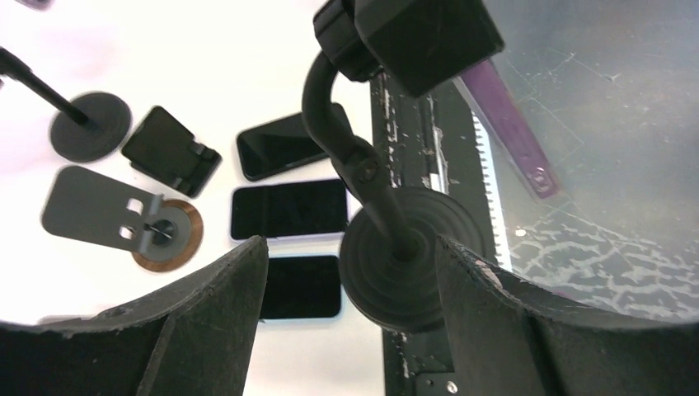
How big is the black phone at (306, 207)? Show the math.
Actual size ≈ 14.4 cm
Edges: (231, 213), (347, 205)
Size in the image = √((347 − 231)² + (213 − 205)²) = 116 px
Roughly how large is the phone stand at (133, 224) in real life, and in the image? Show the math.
Actual size ≈ 15.6 cm
Edges: (50, 196), (197, 246)
Size in the image = √((197 − 50)² + (246 − 196)²) = 155 px
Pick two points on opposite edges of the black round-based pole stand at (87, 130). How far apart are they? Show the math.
Actual size ≈ 11.0 cm
Edges: (61, 155), (120, 100)
Size in the image = √((120 − 61)² + (155 − 100)²) = 81 px
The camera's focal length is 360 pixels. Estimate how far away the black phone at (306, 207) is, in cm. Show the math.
Depth = focal length × actual size ÷ size in the image = 360 × 14.4 ÷ 116 = 44.7 cm
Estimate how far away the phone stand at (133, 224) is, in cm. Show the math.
Depth = focal length × actual size ÷ size in the image = 360 × 15.6 ÷ 155 = 36.2 cm
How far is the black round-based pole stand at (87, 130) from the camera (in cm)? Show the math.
Depth = focal length × actual size ÷ size in the image = 360 × 11.0 ÷ 81 = 48.9 cm
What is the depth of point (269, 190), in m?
0.445
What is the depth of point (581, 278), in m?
0.386
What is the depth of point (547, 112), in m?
0.460
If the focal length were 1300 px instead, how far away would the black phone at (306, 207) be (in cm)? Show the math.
Depth = focal length × actual size ÷ size in the image = 1300 × 14.4 ÷ 116 = 161.4 cm
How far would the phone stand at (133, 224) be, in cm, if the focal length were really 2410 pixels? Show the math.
Depth = focal length × actual size ÷ size in the image = 2410 × 15.6 ÷ 155 = 242.6 cm
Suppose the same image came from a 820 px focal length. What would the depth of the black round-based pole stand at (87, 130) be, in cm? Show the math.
Depth = focal length × actual size ÷ size in the image = 820 × 11.0 ÷ 81 = 111.4 cm
